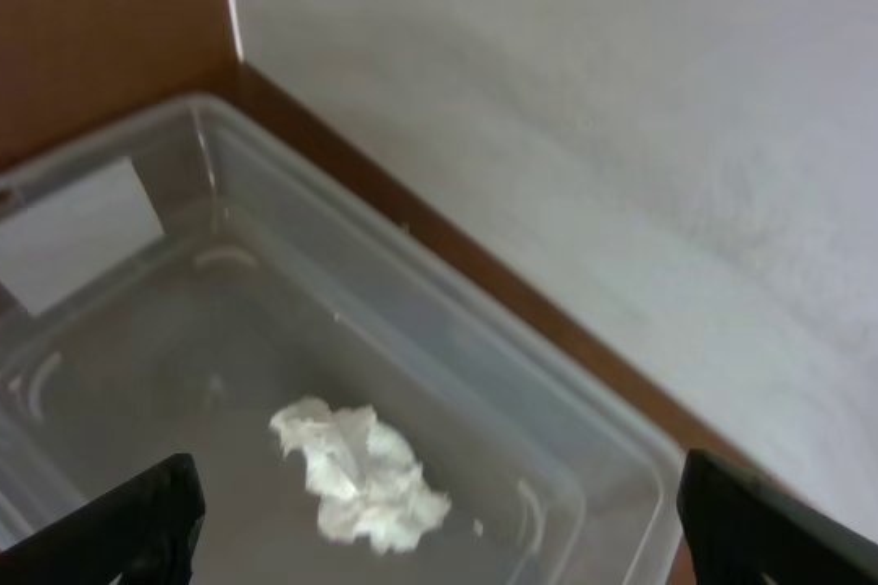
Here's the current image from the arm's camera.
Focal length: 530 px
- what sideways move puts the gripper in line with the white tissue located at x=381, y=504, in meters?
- left by 0.033m
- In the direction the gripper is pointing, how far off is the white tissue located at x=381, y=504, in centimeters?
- 12.8cm
